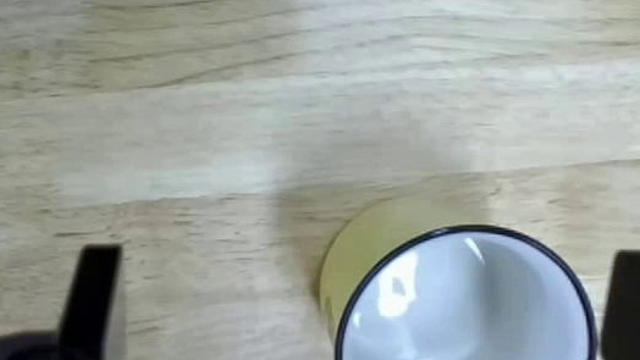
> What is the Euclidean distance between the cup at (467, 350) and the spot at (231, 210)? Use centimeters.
12.5
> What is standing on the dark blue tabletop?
The tabletop isn't dark blue but pale wood, and a cup is on it.
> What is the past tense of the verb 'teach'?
Taught
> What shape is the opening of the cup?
Round
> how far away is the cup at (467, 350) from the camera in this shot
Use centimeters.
41.9
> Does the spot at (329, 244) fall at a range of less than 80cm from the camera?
yep
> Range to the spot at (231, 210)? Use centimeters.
40.3
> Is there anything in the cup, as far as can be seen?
No, the part of the cup that shows looks empty.
